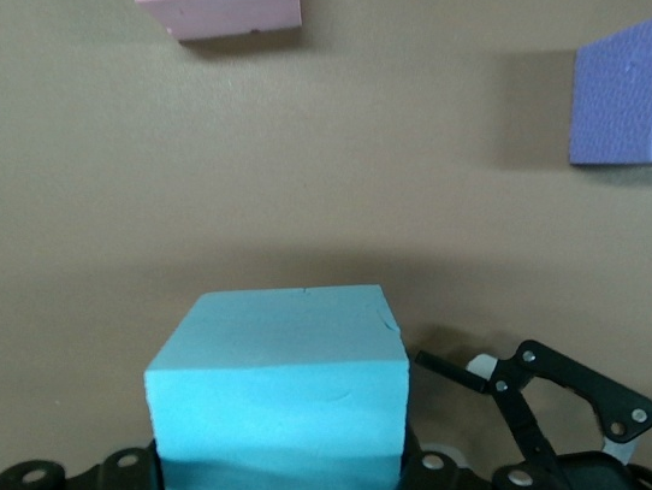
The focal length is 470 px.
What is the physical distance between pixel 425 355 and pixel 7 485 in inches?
7.09

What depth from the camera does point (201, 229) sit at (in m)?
0.25

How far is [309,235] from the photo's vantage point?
0.821 feet

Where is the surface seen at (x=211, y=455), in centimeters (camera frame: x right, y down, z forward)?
(-2.6, 4.8, 10.7)

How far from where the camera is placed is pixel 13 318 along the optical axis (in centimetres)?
24.8

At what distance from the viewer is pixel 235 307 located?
0.451ft

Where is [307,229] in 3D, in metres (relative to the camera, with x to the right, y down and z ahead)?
(-0.010, -0.008, 0.250)

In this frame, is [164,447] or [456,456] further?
[456,456]

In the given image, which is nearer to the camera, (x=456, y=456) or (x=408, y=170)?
(x=408, y=170)

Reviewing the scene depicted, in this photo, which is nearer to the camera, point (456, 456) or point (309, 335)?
point (309, 335)

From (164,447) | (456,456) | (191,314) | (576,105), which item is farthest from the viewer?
(456,456)

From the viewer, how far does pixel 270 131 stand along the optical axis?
240 mm

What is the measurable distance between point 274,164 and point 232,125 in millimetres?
29

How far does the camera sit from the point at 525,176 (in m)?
0.25

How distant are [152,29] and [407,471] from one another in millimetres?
226

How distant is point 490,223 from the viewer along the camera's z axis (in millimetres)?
255

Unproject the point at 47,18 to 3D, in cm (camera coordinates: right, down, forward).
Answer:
(-13.7, -11.1, 22.5)

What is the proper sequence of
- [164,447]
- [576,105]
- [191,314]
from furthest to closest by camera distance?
1. [576,105]
2. [191,314]
3. [164,447]

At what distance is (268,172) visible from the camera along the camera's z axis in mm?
244

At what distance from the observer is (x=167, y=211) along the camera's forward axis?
24.4cm

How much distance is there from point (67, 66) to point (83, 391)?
17.3 centimetres

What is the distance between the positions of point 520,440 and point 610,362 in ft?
0.38
